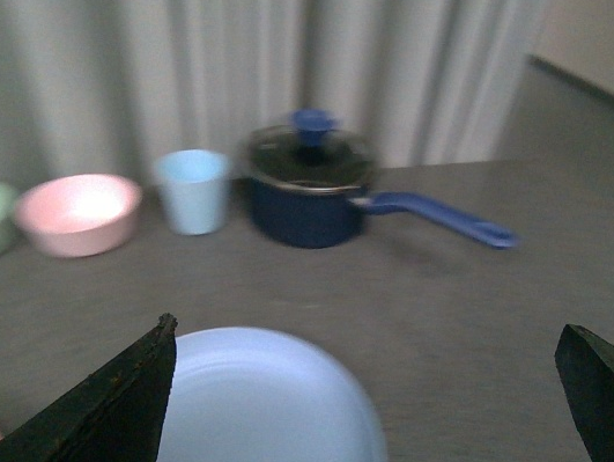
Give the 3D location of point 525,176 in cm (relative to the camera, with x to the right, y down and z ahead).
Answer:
(37.3, -9.3, 76.9)

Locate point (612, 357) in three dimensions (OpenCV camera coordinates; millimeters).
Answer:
(57, 24, 83)

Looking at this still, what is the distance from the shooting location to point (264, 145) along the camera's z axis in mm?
582

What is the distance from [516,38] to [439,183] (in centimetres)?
23.2

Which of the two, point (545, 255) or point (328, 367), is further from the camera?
point (545, 255)

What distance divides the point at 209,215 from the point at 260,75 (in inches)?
7.41

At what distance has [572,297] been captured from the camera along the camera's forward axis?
525 mm

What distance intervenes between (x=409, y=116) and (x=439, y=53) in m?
0.09

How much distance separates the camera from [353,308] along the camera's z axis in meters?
0.49

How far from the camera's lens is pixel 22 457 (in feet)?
0.21

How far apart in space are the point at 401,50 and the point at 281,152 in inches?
8.86

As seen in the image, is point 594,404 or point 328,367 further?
point 328,367

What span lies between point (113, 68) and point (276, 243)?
28.9cm

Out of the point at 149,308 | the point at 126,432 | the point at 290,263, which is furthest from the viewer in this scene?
the point at 290,263

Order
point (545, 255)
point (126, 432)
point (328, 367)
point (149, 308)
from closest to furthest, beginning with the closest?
point (126, 432), point (328, 367), point (149, 308), point (545, 255)

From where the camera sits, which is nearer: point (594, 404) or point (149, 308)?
point (594, 404)

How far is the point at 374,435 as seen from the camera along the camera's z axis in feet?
1.11

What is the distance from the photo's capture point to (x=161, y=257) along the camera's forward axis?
0.54 meters

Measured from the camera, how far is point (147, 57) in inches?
20.68

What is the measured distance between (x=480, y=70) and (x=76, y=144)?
0.56m

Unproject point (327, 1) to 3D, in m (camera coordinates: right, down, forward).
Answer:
(0.026, -0.283, 0.568)

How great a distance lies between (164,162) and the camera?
1.887ft

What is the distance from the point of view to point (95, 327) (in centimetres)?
44.7
